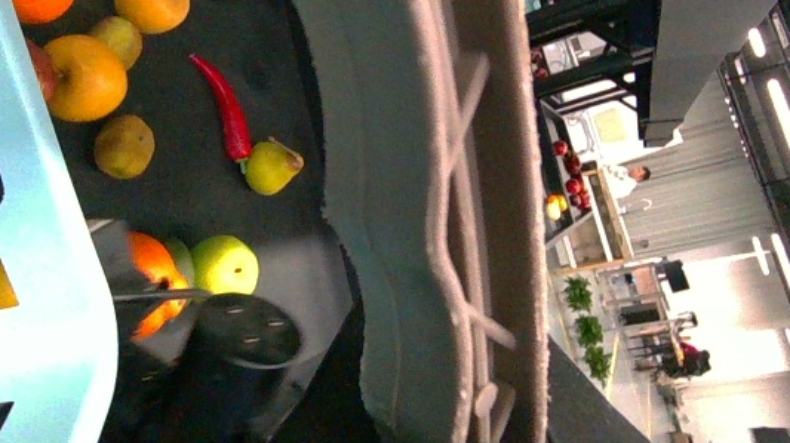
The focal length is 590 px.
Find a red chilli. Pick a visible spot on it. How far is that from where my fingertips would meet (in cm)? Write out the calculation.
Where the fingertips would meet: pixel (425, 270), depth ≈ 10.2 cm
Red chilli: pixel (237, 144), depth ≈ 76.7 cm
Forward = object depth − fingertip depth = 76.7 − 10.2 = 66.5 cm
Right of the fingertips ≈ -18.6 cm
Down from the fingertips ≈ -2.4 cm
Distance = √(forward² + right² + down²) = √(66.5² + (-18.6)² + (-2.4)²) = 69.1 cm
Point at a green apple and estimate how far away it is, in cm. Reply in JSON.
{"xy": [224, 262], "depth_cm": 62.9}
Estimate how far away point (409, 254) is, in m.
0.06
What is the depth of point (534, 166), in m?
0.06
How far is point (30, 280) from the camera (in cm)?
22.0
